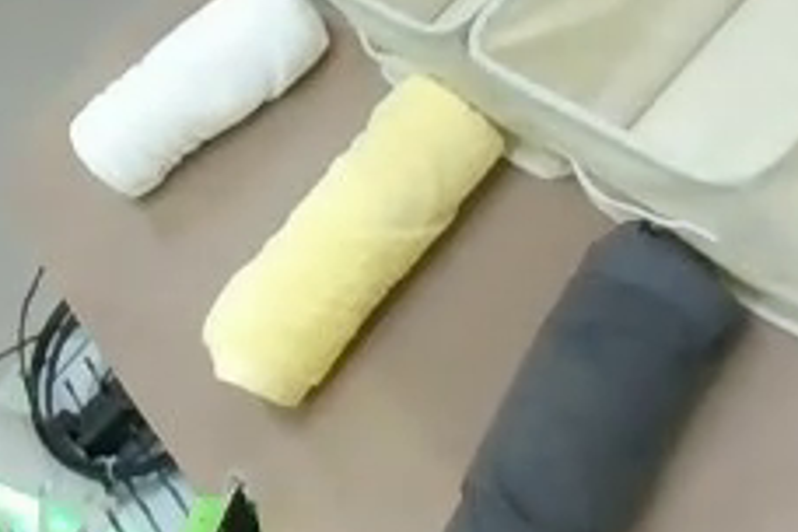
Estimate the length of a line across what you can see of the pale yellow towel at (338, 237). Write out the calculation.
Real size ≈ 7.3 cm
Edges: (298, 204), (392, 282)
Apparent size = sqrt((392 - 298)^2 + (282 - 204)^2) = 122 px
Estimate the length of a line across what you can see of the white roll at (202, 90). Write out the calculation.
Real size ≈ 8.3 cm
Edges: (163, 41), (230, 126)
Apparent size = sqrt((230 - 163)^2 + (126 - 41)^2) = 108 px
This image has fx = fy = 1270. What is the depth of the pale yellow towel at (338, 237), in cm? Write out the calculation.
Distance = focal length * real size / apparent size = 1270 * 7.3 / 122 = 76.0 cm
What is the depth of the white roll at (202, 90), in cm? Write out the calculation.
Distance = focal length * real size / apparent size = 1270 * 8.3 / 108 = 97.6 cm
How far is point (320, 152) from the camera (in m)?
0.899
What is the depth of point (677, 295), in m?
0.603
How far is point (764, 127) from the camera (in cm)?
71.2
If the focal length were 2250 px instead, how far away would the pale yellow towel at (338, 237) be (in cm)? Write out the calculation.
Distance = focal length * real size / apparent size = 2250 * 7.3 / 122 = 134.6 cm
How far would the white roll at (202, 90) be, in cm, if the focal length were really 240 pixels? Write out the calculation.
Distance = focal length * real size / apparent size = 240 * 8.3 / 108 = 18.4 cm
